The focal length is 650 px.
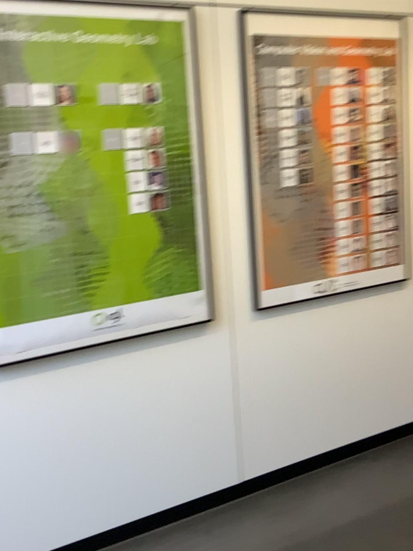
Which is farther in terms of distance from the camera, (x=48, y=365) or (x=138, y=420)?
(x=138, y=420)

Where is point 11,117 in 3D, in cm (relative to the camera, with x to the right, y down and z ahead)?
(-68, -55, 227)

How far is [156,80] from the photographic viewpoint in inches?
98.3

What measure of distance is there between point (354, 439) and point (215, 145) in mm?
1659

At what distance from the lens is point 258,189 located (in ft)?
9.22

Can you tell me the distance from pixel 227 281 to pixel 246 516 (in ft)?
3.26

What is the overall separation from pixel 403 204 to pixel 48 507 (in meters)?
2.11

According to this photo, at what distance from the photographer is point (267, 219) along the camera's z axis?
9.38 feet

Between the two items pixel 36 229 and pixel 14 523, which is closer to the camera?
pixel 36 229

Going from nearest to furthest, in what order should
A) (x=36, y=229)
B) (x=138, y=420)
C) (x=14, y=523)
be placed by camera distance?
(x=36, y=229) < (x=14, y=523) < (x=138, y=420)

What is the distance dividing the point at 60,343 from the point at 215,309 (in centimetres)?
68

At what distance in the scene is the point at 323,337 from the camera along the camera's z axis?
10.2 ft

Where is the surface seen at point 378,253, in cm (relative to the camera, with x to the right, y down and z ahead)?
(85, -11, 319)

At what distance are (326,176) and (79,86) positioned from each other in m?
1.21

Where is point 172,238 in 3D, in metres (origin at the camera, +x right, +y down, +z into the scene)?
(-0.14, -0.15, 2.63)

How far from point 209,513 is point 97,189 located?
1471mm

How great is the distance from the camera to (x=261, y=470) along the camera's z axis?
3053 millimetres

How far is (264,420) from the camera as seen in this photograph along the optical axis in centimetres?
304

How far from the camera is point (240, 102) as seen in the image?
107 inches

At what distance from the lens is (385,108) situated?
10.1 feet

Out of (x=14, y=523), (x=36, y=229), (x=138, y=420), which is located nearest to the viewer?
(x=36, y=229)

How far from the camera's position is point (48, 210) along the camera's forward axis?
2.38m
